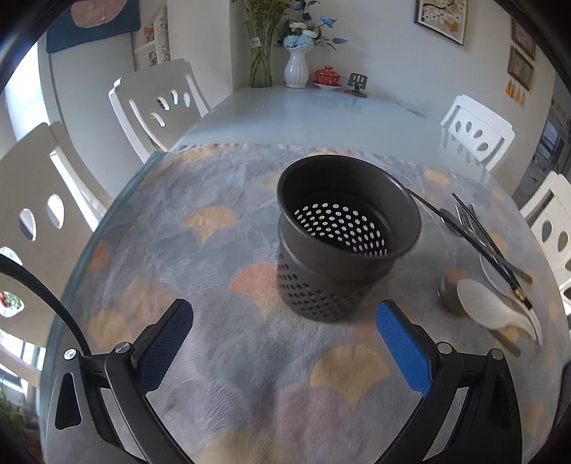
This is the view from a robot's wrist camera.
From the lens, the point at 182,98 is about 19.8 inches away.
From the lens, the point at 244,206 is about 8.8 inches away.
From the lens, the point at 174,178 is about 10.2 inches away.
